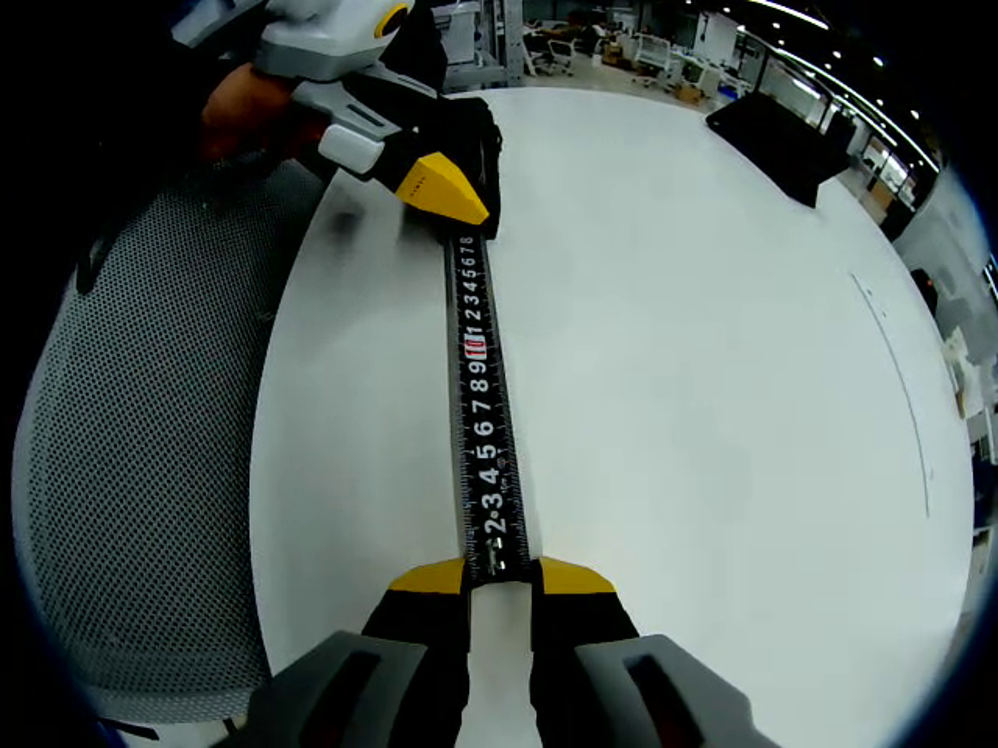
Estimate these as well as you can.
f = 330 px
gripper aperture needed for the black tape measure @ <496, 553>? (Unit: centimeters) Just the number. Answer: 2.2
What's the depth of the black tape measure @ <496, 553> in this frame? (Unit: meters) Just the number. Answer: 0.107
